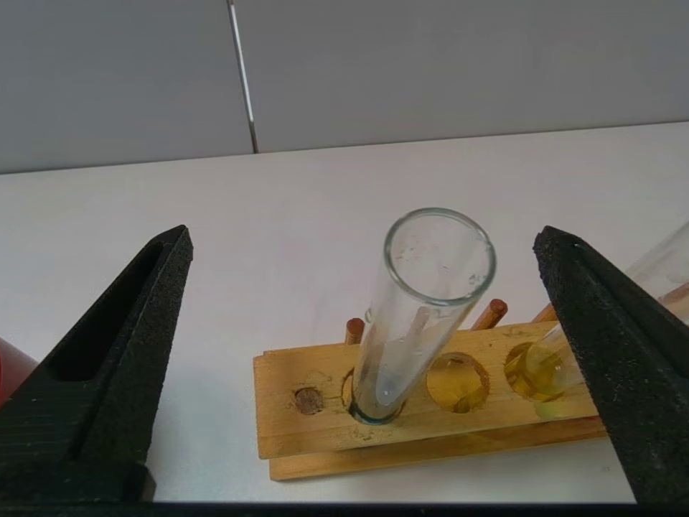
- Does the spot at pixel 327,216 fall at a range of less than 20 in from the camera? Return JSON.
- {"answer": true}
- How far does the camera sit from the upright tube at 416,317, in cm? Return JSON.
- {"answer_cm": 9}
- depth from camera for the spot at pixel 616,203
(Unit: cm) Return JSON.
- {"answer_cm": 33}
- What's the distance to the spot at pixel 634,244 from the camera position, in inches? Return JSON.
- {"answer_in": 12}
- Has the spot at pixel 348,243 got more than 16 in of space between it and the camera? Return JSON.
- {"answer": false}
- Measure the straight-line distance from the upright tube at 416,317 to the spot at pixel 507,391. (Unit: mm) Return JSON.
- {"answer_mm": 100}
